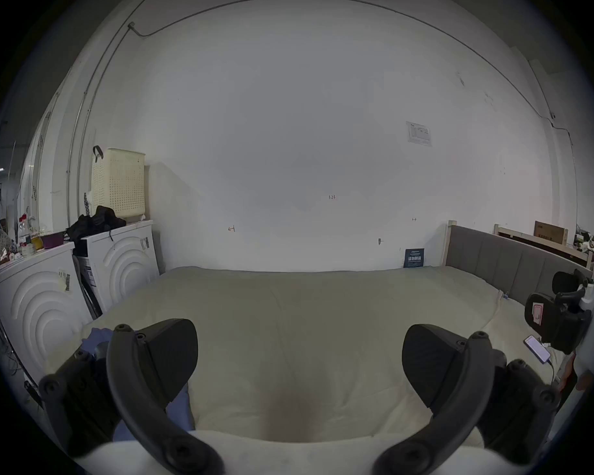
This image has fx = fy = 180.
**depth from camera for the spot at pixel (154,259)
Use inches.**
Estimated at 41.8 in.

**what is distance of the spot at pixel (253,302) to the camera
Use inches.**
I'd estimate 30.1 in.

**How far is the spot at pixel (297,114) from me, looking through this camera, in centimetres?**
The depth is 100.8 cm.

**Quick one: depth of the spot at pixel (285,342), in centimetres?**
About 52.1 cm from the camera.

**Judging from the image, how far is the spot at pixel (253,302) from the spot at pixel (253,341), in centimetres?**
My estimate is 25.5 cm.

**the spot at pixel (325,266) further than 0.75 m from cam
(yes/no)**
yes

